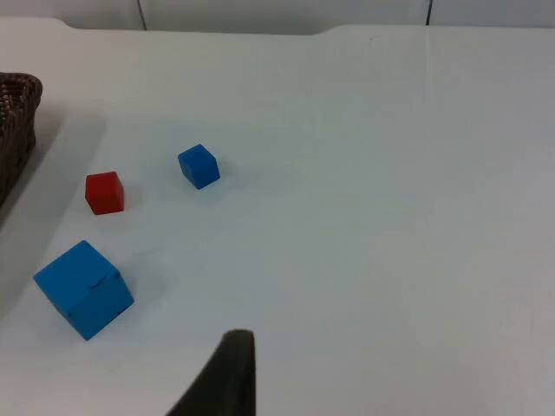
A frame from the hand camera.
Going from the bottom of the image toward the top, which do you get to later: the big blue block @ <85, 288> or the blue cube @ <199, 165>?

the blue cube

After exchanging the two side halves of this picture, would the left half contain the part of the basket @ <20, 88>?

no

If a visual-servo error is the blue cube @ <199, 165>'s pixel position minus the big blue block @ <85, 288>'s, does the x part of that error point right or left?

right

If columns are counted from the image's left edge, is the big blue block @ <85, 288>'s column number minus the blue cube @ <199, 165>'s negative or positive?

negative

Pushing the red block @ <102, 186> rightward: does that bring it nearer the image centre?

yes

